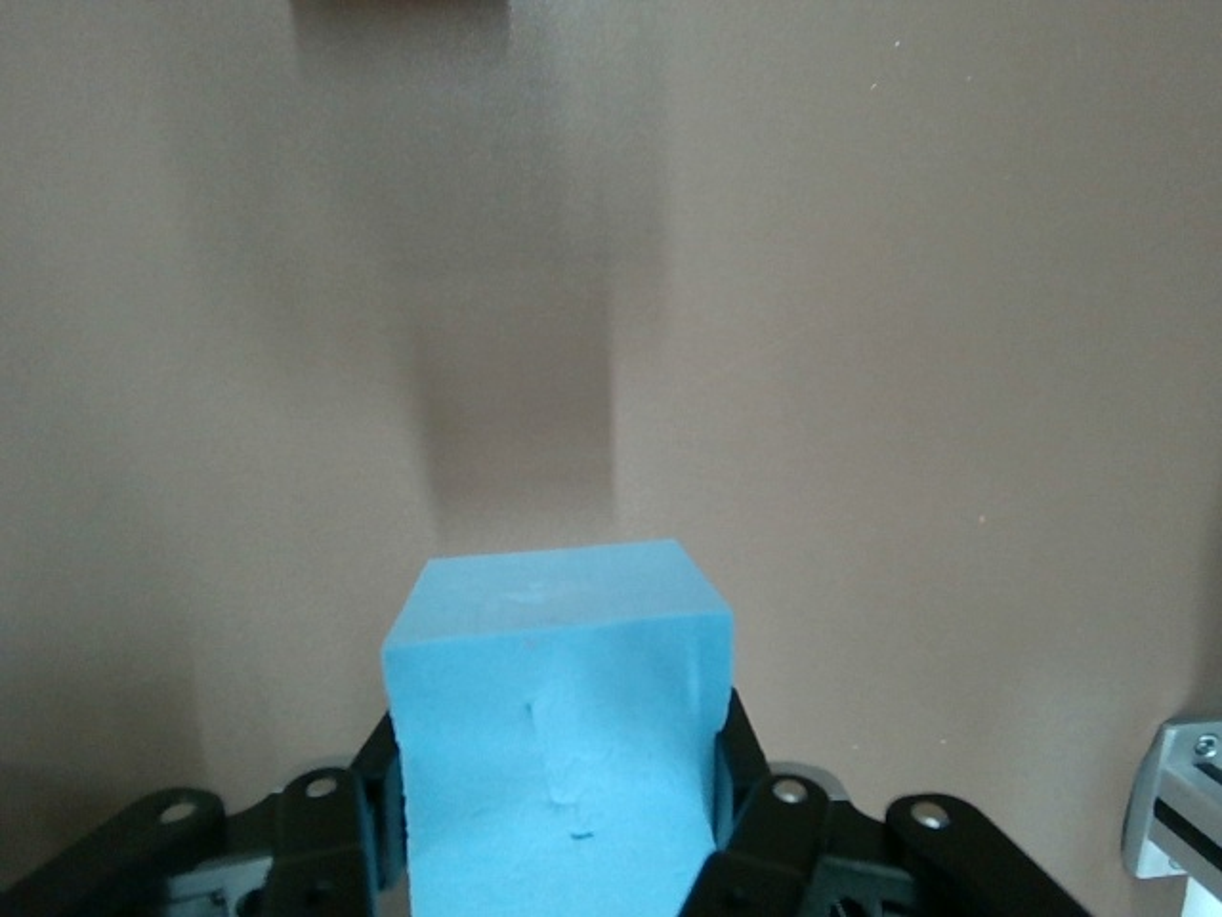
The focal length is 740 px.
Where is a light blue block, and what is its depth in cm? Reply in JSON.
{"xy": [558, 679], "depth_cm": 12.9}
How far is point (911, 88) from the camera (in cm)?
25.0
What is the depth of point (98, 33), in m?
0.212
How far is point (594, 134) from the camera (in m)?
0.238
